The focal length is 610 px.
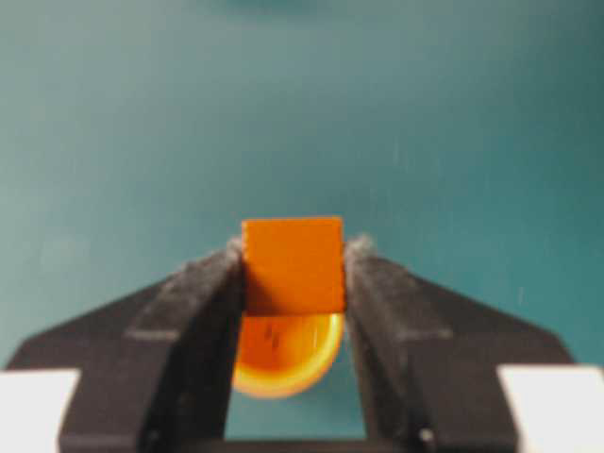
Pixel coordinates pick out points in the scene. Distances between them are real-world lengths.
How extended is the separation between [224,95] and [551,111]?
192mm

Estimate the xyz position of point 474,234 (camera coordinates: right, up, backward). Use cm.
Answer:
(9.6, 0.0, -33.5)

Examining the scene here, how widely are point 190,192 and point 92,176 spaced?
0.176 feet

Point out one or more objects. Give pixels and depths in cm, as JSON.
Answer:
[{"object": "cup", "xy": [283, 358], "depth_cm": 29.0}, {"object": "small orange block", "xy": [293, 265], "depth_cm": 15.4}]

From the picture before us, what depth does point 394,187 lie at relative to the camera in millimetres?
340

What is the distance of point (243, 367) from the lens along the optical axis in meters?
0.269

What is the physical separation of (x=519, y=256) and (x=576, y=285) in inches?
1.31

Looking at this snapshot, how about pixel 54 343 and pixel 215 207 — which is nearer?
pixel 54 343

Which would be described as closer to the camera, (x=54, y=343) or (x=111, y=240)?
(x=54, y=343)

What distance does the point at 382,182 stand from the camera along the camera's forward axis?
1.119 ft

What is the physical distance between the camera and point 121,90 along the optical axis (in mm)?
348

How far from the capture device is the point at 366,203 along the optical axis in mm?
336

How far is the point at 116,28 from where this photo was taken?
359 mm

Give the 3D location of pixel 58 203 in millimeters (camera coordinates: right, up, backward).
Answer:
(-127, 17, -325)

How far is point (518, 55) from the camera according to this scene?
0.372m

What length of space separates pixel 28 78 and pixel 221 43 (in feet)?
0.363

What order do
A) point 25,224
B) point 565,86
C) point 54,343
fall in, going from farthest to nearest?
point 565,86 > point 25,224 > point 54,343

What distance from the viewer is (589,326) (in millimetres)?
323
